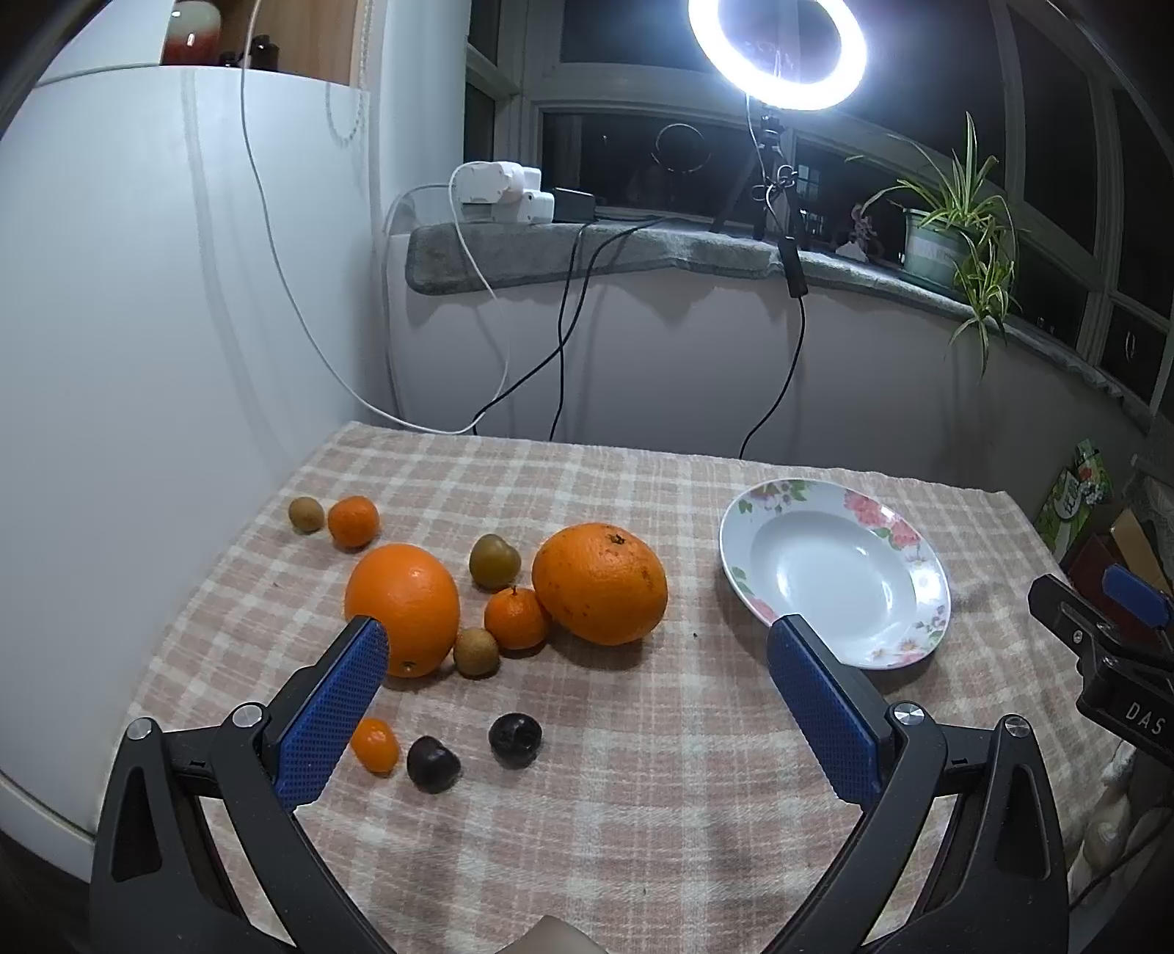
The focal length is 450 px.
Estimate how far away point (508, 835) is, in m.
0.153
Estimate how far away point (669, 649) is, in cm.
24.5
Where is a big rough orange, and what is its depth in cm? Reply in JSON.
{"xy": [600, 583], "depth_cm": 21.2}
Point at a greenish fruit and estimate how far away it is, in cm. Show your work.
Location: (495, 561)
Edge pixels: (484, 591), (504, 538)
Size in pixels = √((504 - 484)² + (591 - 538)²) = 57 px
Real size ≈ 3.5 cm
Depth = focal length · real size / size in pixels = 450 · 3.5 / 57 = 27.6 cm
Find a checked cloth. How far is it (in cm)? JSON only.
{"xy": [587, 807], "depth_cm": 16.7}
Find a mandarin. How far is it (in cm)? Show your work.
Location: (517, 618)
Edge pixels: (497, 592), (536, 653)
Size in pixels = √((536 - 497)² + (653 - 592)²) = 72 px
Real size ≈ 4.0 cm
Depth = focal length · real size / size in pixels = 450 · 4.0 / 72 = 25.0 cm
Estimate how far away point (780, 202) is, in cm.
42.2
